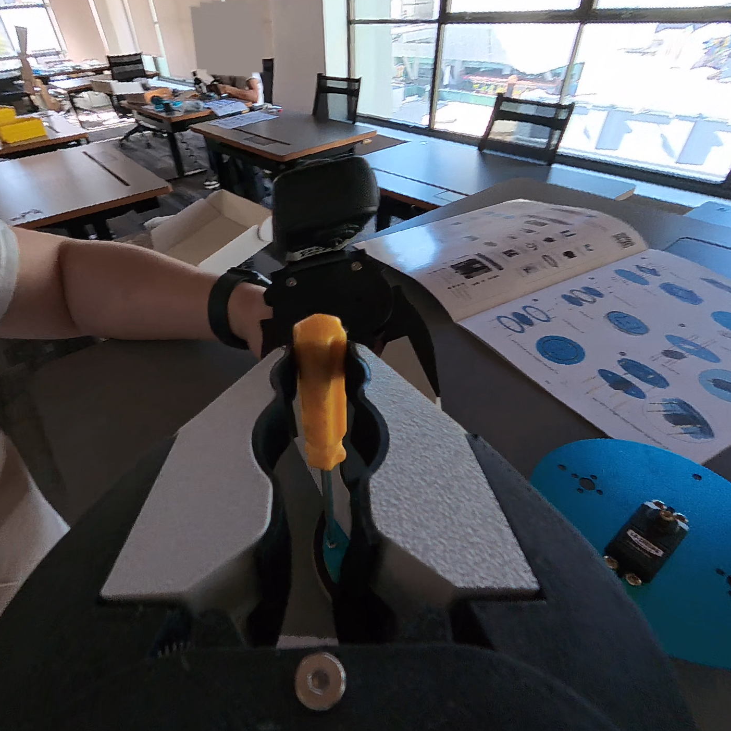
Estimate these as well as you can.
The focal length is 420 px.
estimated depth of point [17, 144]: 276.5 cm.
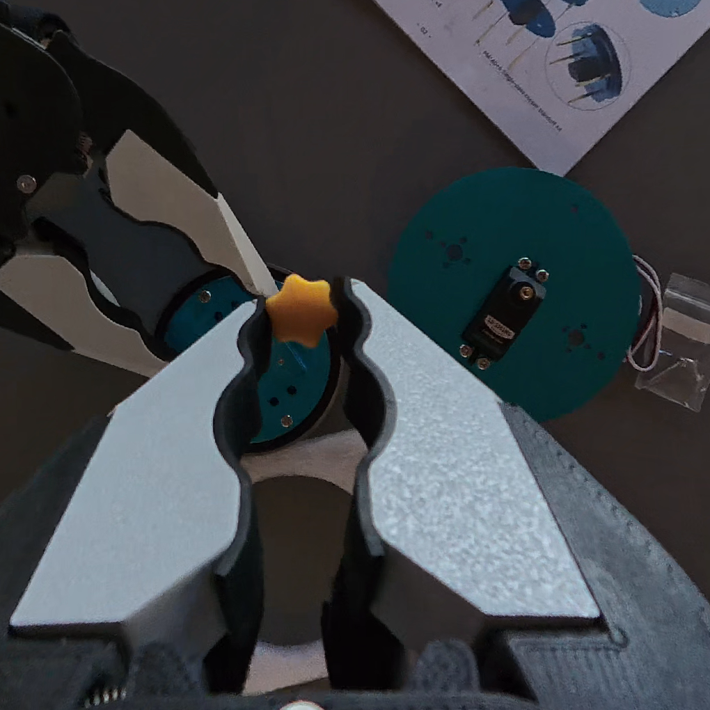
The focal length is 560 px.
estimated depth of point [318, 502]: 29.2 cm.
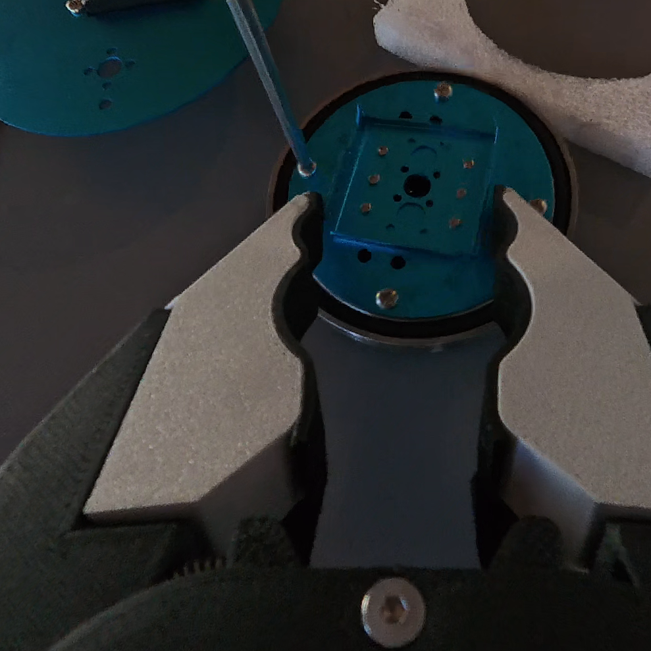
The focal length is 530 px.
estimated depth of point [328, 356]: 17.0 cm.
